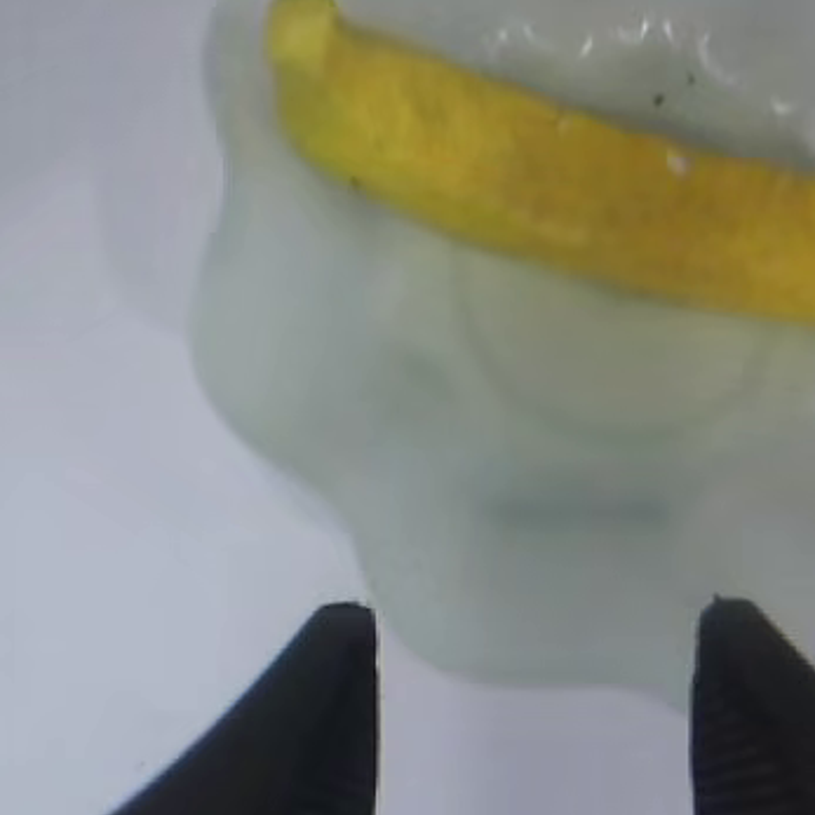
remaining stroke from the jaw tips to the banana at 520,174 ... 178 mm
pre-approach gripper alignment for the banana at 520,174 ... 3 mm to the left; 20 mm up
